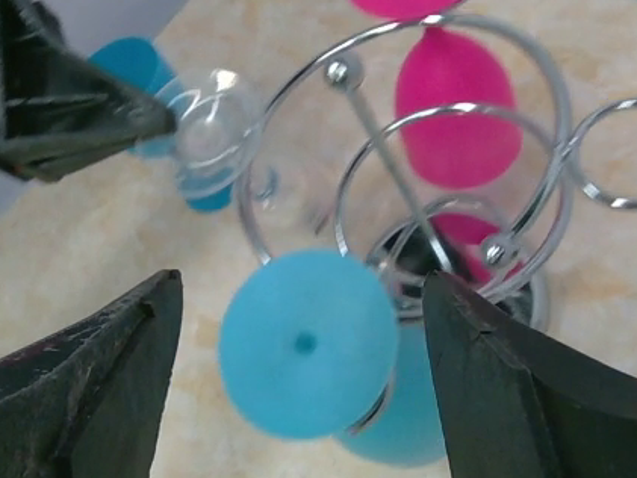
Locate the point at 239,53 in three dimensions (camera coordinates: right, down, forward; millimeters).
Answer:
(-87, -205, 646)

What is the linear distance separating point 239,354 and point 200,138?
0.109 meters

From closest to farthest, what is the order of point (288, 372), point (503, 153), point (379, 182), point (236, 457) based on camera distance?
point (288, 372) → point (503, 153) → point (236, 457) → point (379, 182)

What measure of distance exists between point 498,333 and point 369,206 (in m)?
0.418

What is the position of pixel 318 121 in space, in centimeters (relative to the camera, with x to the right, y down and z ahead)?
(0.0, -11.4, 57.2)

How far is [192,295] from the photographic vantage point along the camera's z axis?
54.7 cm

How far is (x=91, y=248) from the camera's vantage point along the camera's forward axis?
611mm

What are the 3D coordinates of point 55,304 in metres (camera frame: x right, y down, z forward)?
(-0.265, 0.066, 0.600)

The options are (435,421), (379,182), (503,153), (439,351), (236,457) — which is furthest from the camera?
(379,182)

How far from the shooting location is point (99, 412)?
0.306 ft

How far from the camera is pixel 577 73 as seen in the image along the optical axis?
49.6 cm

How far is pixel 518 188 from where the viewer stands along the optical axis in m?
0.477

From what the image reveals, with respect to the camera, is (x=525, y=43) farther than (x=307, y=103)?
No

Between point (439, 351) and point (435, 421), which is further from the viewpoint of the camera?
point (435, 421)

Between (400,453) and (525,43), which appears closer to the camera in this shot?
(525,43)

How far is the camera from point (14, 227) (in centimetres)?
66.4

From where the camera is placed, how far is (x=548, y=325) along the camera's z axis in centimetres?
43.1

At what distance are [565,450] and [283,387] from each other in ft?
0.547

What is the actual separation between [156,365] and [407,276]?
13.54 inches

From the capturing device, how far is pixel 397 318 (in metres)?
0.227

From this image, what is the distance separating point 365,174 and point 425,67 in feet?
0.644

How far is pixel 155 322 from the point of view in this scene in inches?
4.92

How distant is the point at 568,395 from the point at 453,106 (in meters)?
0.286
